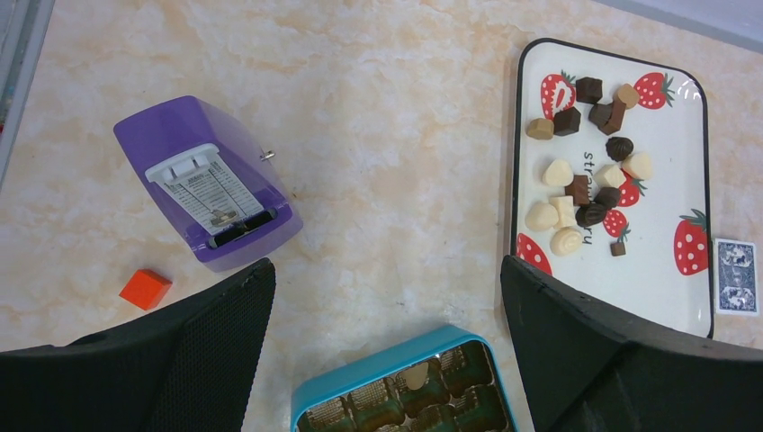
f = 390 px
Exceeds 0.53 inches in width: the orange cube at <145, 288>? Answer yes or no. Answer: Yes.
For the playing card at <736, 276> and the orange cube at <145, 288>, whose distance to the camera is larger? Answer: The playing card.
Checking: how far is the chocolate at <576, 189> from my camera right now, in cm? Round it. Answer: 43 centimetres.
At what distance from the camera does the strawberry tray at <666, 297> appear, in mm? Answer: 455 millimetres.
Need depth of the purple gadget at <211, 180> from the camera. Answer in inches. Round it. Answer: 8 inches.
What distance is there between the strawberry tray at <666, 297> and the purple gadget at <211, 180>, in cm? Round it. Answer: 50 centimetres.
